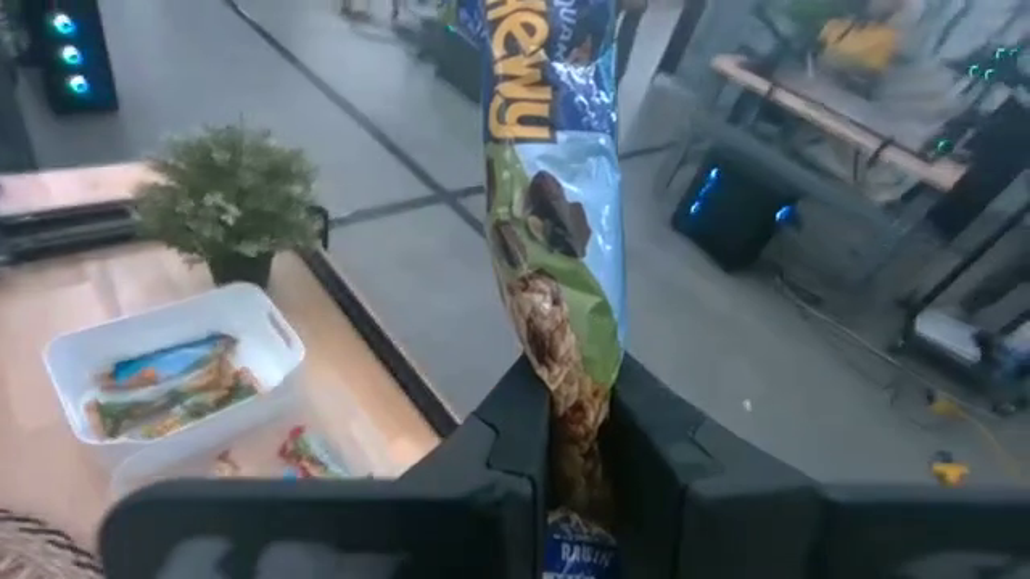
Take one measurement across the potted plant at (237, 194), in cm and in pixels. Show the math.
True span ≈ 15.2 cm
Edges: (199, 255), (272, 139)
Apparent span = √((272 - 199)² + (255 - 139)²) = 137 px
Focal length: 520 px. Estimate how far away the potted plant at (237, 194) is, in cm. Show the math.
Depth = focal length · true span / apparent span = 520 · 15.2 / 137 = 57.7 cm
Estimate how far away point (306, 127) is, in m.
2.789
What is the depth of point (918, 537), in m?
0.036
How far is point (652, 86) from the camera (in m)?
4.922
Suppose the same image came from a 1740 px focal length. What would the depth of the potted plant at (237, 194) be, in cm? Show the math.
Depth = focal length · true span / apparent span = 1740 · 15.2 / 137 = 193.1 cm
